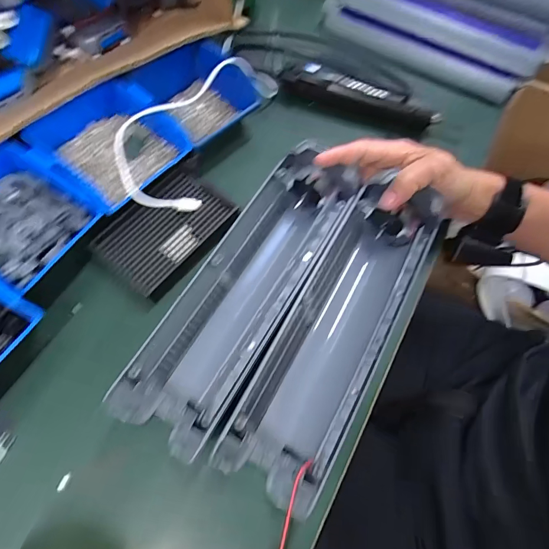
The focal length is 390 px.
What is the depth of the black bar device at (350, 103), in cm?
48.9
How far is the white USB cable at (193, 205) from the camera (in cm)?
43.7
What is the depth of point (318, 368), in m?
0.331
